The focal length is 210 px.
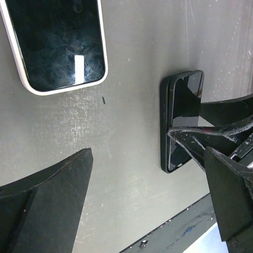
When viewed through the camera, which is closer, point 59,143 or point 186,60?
point 59,143

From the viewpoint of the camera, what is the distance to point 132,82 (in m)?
0.240

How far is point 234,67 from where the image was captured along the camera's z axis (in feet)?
1.228

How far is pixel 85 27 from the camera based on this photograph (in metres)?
0.178

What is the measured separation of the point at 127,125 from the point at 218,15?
0.736ft

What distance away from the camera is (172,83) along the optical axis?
259 mm

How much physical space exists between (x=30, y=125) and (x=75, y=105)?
0.043m

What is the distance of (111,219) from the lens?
11.10 inches

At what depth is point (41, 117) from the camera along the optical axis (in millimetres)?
190

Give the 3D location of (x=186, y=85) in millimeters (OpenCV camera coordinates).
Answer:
(82, -56, 273)

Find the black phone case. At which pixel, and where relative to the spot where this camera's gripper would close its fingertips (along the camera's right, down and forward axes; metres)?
[163, 121], offset (0.036, -0.026, 0.132)

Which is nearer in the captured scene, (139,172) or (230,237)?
(230,237)

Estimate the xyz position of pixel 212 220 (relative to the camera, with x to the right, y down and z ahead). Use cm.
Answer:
(21.8, 23.7, 49.9)

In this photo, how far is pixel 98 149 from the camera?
237 mm

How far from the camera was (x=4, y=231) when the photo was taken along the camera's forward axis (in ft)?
0.216

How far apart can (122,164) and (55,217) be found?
6.82 inches

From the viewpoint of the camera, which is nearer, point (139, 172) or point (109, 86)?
point (109, 86)

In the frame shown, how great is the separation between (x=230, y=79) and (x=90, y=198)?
32.6cm
